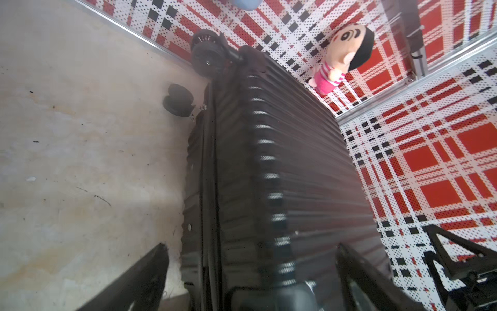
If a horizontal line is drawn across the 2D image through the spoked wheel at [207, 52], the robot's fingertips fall below it.
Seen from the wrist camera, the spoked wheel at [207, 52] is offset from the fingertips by 6.3 centimeters left.
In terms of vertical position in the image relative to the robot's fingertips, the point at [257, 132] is further up.
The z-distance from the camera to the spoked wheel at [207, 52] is 25.7 centimeters.
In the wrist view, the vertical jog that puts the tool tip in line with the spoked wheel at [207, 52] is 9.7 centimeters up.
